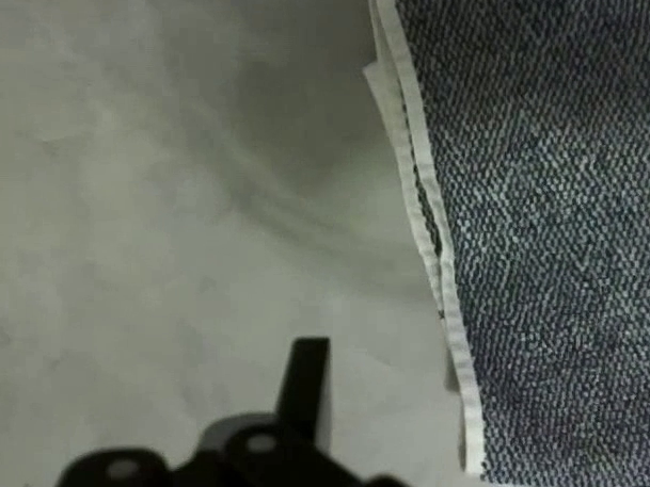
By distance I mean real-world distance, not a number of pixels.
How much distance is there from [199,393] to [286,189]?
11.3 centimetres

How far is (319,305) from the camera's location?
1.236ft

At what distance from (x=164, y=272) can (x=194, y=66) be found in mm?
101

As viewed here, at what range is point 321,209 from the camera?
37.3 cm

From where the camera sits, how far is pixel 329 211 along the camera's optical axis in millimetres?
372

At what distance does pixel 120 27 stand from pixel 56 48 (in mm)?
35

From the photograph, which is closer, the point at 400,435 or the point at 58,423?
the point at 400,435

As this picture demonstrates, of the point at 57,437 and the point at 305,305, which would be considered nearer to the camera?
the point at 305,305

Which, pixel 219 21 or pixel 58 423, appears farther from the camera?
pixel 58 423

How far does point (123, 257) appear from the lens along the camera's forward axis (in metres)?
0.402

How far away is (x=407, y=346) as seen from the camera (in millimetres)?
367

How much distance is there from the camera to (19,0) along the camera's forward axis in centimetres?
40.3

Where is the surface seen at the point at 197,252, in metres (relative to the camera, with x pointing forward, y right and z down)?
(0.391, -0.061, 0.004)

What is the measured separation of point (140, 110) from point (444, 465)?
0.739 ft

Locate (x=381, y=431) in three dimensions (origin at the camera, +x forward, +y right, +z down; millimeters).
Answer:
(373, 27, 91)

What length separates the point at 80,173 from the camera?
40.4cm

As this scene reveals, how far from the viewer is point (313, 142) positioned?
0.371m

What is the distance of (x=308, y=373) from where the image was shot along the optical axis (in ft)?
0.458

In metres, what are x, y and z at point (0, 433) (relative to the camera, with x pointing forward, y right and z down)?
(0.430, -0.170, 0.101)

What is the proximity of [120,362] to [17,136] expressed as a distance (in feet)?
0.406

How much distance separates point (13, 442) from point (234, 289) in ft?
0.497
